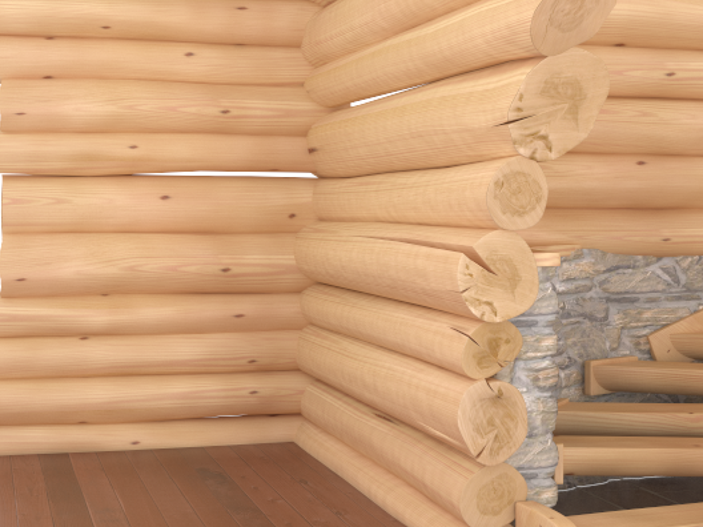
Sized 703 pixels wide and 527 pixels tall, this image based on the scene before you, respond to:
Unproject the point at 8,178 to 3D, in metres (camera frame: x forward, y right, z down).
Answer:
(8.24, -2.42, -0.60)

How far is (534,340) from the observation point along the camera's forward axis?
601 cm

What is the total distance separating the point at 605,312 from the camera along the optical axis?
7.52 meters

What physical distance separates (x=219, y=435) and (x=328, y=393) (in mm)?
906

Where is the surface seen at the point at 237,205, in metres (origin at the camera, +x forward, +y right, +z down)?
(8.62, -0.84, -0.43)

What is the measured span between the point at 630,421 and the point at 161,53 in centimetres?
410

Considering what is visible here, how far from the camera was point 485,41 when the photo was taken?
5.61m

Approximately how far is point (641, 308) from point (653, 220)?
1.86 feet

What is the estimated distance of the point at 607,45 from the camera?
745 cm

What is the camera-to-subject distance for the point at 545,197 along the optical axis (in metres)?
5.79

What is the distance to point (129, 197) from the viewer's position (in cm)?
839

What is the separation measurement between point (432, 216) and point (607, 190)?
142 cm

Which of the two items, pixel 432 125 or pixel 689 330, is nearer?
pixel 432 125

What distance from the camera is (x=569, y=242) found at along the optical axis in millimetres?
7385

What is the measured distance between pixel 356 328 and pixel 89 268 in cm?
204

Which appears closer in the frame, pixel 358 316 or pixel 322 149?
pixel 358 316

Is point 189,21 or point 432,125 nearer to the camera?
point 432,125

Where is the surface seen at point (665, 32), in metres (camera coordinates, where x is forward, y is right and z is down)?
(7.45, 1.96, -1.45)

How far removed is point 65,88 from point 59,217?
0.91m

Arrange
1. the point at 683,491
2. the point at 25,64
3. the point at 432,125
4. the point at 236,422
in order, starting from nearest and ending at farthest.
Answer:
the point at 432,125
the point at 683,491
the point at 25,64
the point at 236,422

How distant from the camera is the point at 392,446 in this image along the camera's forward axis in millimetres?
6927

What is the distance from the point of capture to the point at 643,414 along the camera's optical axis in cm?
684

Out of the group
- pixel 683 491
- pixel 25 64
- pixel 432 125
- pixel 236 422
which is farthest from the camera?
pixel 236 422
